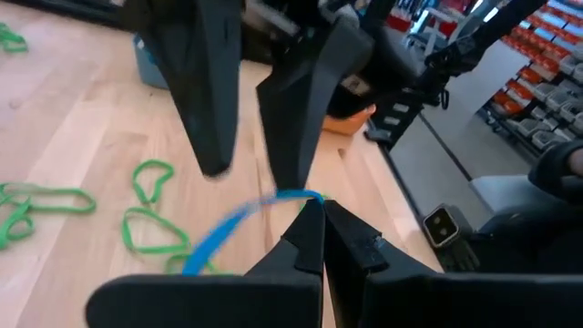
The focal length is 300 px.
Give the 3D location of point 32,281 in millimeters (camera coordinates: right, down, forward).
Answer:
(-203, 89, 227)

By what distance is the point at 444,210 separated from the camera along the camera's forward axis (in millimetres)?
385

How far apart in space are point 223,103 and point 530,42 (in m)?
3.763

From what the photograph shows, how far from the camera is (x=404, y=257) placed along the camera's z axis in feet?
0.215

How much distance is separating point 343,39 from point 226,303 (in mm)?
118

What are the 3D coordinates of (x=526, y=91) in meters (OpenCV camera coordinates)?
(2.263, -0.739, 2.847)

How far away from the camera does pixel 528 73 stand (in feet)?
9.278

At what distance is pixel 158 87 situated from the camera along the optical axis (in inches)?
17.84

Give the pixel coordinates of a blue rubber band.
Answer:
(215, 239)

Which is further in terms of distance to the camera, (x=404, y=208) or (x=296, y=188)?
(x=404, y=208)

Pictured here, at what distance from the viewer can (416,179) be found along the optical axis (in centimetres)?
196.1

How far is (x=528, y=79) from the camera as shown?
2828mm

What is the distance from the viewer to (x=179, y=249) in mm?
283

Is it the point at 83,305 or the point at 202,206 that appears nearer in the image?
the point at 83,305

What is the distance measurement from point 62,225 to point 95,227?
0.085 ft

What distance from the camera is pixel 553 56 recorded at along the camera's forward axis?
268.1 cm

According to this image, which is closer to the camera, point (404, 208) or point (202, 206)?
point (202, 206)

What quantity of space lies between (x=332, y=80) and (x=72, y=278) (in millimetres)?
259
